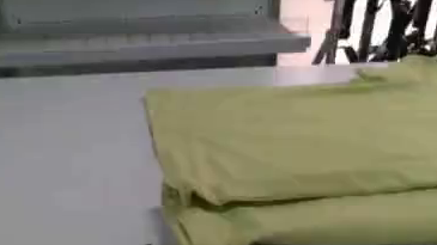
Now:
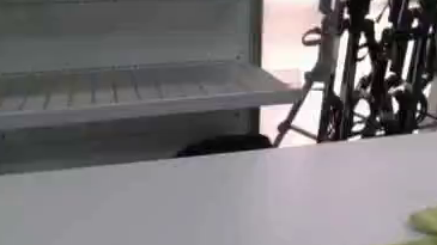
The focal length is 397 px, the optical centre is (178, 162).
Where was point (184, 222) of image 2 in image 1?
[138, 109]
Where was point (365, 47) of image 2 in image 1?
out of view
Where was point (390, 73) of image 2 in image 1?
[413, 29]
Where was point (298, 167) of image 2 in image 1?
[261, 79]
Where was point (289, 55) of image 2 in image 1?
[310, 11]
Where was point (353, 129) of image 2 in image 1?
hidden
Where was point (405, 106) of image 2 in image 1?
hidden
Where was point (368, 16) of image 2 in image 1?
out of view
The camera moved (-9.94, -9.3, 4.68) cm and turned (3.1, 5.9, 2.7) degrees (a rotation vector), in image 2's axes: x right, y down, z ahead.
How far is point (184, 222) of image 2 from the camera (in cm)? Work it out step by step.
Same point in image 1: (138, 109)
Lens distortion: small
Without the rotation = (138, 109) rotated by (-3.1, -5.9, -2.7) degrees = (94, 133)
Disparity in x = 94 - 184 = -90 px
Pixels from centre = 94 - 178 = -84 px
Depth = (focal length * move right - pixels from centre * move ahead) / disparity = (397 * (-9.94) - (-84) * 4.68) / (-90) = (-3946.18 - (-393.12)) / (-90) = -3553.06 / (-90) = 39.5 cm
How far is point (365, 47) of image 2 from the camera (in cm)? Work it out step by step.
Same point in image 1: out of view, so can't triangulate
Depth by eye: about 116.6 cm
